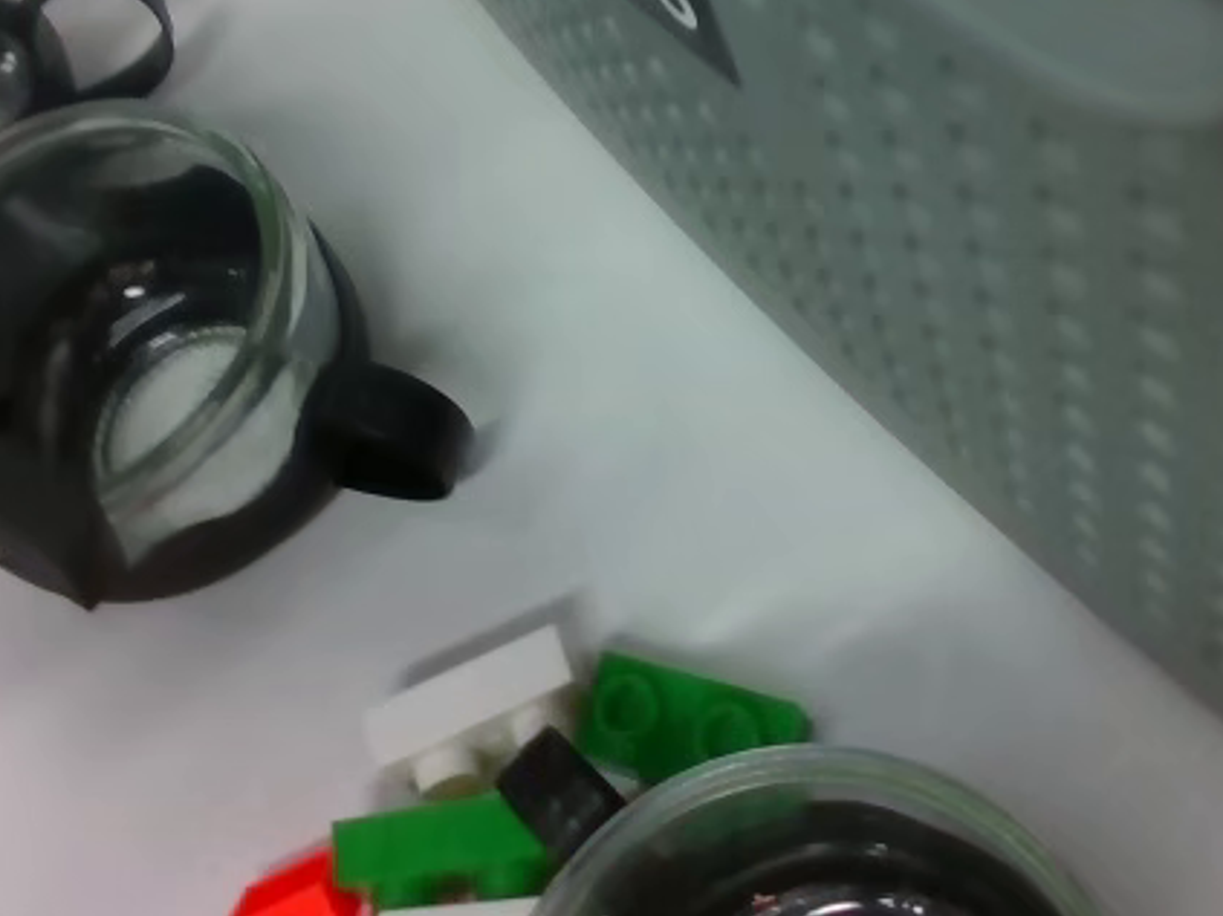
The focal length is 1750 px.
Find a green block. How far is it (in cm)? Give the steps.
Location: (438, 853)
Edge pixels: (336, 861), (538, 842)
Span in the image = sqrt((538 - 336)^2 + (861 - 842)^2) = 203 px
True span ≈ 3.0 cm
Depth = focal length * true span / span in the image = 1750 * 3.0 / 203 = 25.9 cm
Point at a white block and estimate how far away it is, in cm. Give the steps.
Location: (475, 715)
Edge pixels: (382, 768), (570, 680)
Span in the image = sqrt((570 - 382)^2 + (768 - 680)^2) = 208 px
True span ≈ 3.0 cm
Depth = focal length * true span / span in the image = 1750 * 3.0 / 208 = 25.2 cm
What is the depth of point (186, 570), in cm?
27.5
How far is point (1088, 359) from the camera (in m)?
0.169
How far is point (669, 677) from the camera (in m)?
0.256
